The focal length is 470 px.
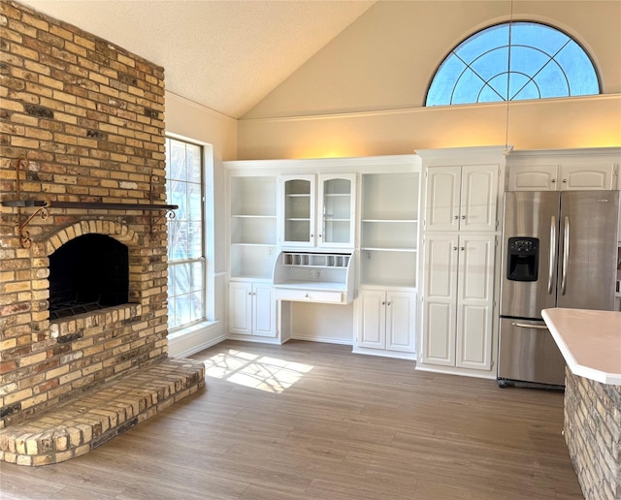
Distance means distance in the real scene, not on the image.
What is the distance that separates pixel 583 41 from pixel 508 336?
3011 millimetres

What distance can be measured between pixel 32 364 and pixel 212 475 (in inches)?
55.1

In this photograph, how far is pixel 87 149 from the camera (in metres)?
3.48

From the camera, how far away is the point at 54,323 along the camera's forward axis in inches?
127

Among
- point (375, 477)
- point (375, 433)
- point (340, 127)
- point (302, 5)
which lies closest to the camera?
point (375, 477)

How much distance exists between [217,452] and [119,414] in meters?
0.75

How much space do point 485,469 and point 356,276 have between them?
2.68 metres

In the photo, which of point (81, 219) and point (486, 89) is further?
point (486, 89)

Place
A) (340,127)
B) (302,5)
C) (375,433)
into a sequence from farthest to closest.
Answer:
1. (340,127)
2. (302,5)
3. (375,433)

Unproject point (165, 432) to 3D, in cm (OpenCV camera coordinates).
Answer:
(-101, 127, 327)

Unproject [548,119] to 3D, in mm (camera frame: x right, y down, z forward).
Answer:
(2408, -1319, 4746)

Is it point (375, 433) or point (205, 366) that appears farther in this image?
point (205, 366)

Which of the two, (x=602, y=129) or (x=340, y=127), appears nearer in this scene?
(x=602, y=129)

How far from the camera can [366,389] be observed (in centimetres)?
417

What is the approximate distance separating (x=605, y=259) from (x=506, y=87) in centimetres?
205

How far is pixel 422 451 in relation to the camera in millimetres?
3062

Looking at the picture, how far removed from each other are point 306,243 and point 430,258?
1483 millimetres

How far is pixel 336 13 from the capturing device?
194 inches

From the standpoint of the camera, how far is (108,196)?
145 inches

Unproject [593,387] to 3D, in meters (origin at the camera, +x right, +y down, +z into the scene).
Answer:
(1.43, 0.70, 2.38)

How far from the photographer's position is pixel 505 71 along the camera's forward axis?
4941 millimetres

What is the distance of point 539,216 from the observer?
13.6ft

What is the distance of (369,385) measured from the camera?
14.0ft
